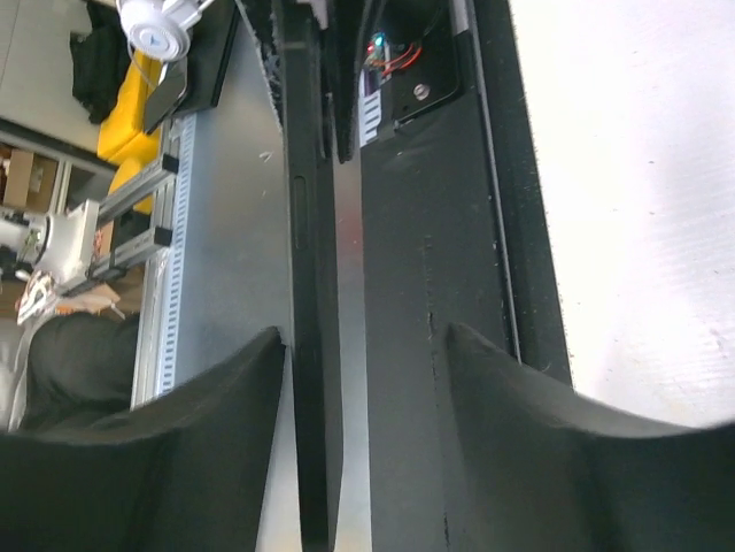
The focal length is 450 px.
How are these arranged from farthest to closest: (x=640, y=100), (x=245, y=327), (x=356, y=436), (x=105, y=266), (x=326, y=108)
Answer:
1. (x=105, y=266)
2. (x=245, y=327)
3. (x=356, y=436)
4. (x=640, y=100)
5. (x=326, y=108)

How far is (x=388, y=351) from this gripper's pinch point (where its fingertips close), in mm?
230

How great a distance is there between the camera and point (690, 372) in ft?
0.812

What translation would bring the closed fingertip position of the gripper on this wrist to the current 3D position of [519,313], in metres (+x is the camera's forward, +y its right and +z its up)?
(0.168, 0.108, -0.005)

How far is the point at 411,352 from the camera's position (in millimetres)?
361

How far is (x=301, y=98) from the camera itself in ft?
0.358

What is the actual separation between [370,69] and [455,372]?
41.1 centimetres

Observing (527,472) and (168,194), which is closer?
(527,472)

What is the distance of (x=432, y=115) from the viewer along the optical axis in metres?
0.398

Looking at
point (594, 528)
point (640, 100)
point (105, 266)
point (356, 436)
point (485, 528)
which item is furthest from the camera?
point (105, 266)

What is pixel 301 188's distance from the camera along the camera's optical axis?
110 millimetres

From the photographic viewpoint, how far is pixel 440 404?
33.6 centimetres

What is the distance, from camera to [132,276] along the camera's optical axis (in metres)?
0.811

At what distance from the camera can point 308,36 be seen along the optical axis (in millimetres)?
110

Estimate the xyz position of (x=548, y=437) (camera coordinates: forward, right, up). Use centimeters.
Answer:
(6.5, 2.6, -2.3)

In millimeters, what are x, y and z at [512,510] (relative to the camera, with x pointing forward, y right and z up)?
(82, 27, -42)

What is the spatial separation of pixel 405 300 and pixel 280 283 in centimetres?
17.1

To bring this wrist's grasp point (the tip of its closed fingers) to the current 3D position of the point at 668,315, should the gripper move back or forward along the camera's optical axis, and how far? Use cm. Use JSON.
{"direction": "forward", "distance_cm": 11.0}

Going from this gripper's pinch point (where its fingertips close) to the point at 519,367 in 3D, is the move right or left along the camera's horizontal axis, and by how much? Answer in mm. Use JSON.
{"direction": "right", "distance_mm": 36}

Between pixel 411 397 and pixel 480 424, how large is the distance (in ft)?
0.834

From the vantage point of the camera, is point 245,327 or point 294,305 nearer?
point 294,305

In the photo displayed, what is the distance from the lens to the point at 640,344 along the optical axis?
0.265 metres

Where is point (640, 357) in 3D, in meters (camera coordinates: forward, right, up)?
(0.264, 0.161, -0.045)

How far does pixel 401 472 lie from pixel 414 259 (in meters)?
0.170

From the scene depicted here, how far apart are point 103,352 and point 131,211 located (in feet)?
0.862

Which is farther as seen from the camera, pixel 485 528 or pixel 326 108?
pixel 326 108

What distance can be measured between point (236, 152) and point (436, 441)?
46.8 centimetres
